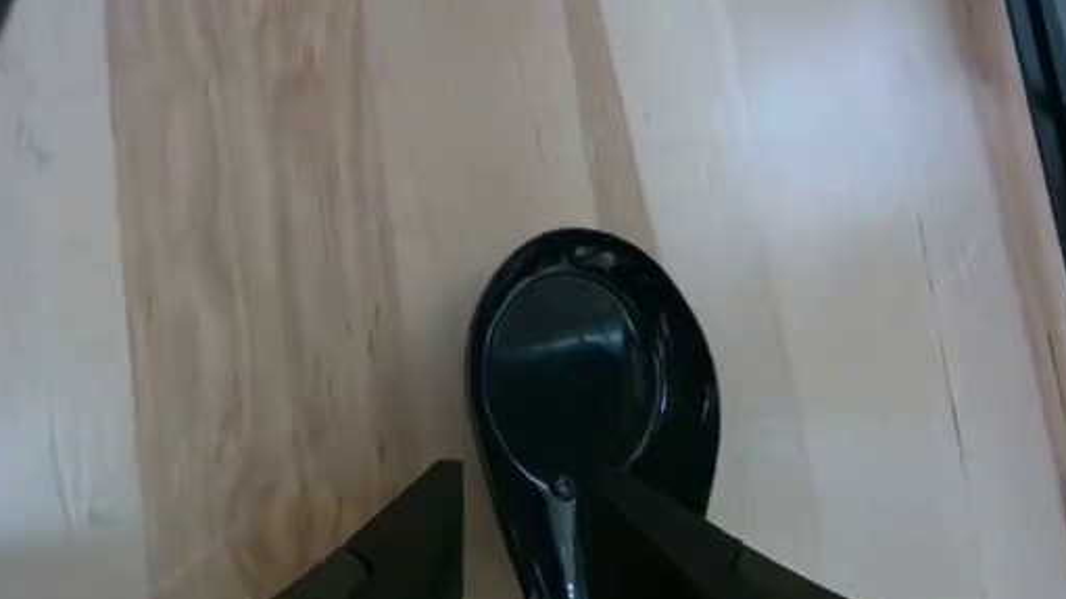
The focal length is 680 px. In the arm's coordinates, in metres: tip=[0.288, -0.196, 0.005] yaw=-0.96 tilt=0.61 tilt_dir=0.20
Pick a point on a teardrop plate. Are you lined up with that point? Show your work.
Teardrop plate: pixel (583, 403)
Spot straight below the gripper: (513, 497)
Gap right in the picture ~ 0.013 m
Gap up in the picture ~ 0.017 m
Picture right, in the arm's axes = (cos(yaw), sin(yaw)) = (cos(-0.96), sin(-0.96)) = (0.574, -0.819)
Picture up, in the arm's axes = (-sin(yaw), cos(yaw)) = (0.819, 0.574)
Move = gap right * picture right + gap up * picture up = 0.013 * (0.574, -0.819) + 0.017 * (0.819, 0.574) = (0.021, -0.001) m
New position = tip + move = (0.288, -0.196) + (0.021, -0.001) = (0.309, -0.197) m
Length of the move = sqrt(0.021**2 + (-0.001)**2) = 0.021 m
Lined up (within 0.02 m)? 0.021 >= 0.02, so no
